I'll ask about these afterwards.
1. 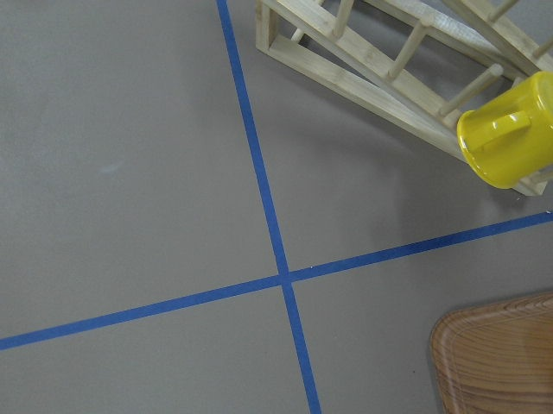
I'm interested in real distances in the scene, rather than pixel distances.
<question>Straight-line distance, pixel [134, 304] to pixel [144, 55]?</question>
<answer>24.6 centimeters</answer>
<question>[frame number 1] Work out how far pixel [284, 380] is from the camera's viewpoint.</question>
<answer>37.0 centimeters</answer>
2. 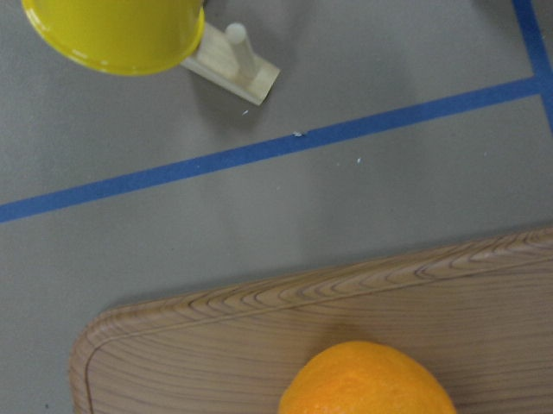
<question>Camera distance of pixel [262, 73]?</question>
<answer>20.4 centimeters</answer>
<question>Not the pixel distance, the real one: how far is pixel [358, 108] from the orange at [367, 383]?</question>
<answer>14.0 centimeters</answer>
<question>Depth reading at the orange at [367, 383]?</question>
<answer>15.2 centimeters</answer>
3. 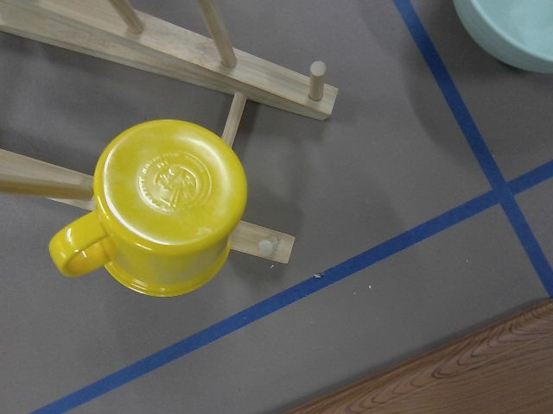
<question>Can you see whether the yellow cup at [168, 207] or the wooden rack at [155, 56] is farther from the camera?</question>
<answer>the wooden rack</answer>
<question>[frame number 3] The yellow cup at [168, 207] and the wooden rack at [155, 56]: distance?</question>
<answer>12.3 centimeters</answer>
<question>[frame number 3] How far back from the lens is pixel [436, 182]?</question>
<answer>27.2 centimeters</answer>
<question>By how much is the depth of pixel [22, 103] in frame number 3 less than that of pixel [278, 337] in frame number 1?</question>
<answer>8.3 centimeters</answer>
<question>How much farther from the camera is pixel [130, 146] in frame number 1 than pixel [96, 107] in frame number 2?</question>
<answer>16.6 centimeters</answer>
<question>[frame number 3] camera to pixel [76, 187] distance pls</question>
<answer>21.7 centimeters</answer>
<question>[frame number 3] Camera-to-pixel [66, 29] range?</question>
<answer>27.6 centimeters</answer>
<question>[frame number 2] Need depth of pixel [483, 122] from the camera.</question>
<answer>21.6 centimeters</answer>
